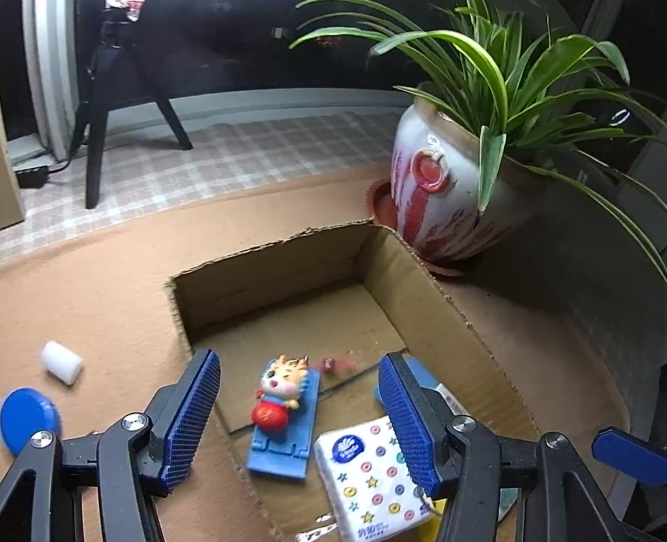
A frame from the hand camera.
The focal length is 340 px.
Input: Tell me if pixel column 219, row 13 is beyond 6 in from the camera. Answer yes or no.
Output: yes
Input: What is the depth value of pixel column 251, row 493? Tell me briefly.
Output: 4.8 in, roughly.
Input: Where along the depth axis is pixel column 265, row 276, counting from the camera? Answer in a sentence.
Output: Its depth is about 9.1 in.
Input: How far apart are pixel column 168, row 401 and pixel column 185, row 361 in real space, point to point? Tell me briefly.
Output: Roughly 5.7 in.
